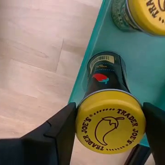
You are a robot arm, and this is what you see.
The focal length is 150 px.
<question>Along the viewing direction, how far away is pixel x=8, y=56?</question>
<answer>Along the camera's viewing axis, pixel x=8, y=56 is 20.7 cm out.</answer>
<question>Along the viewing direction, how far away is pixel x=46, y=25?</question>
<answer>Along the camera's viewing axis, pixel x=46, y=25 is 18.9 cm out.</answer>
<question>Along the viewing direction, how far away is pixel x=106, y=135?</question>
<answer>Along the camera's viewing axis, pixel x=106, y=135 is 9.9 cm out.</answer>
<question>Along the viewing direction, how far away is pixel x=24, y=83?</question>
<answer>Along the camera's viewing axis, pixel x=24, y=83 is 21.9 cm out.</answer>
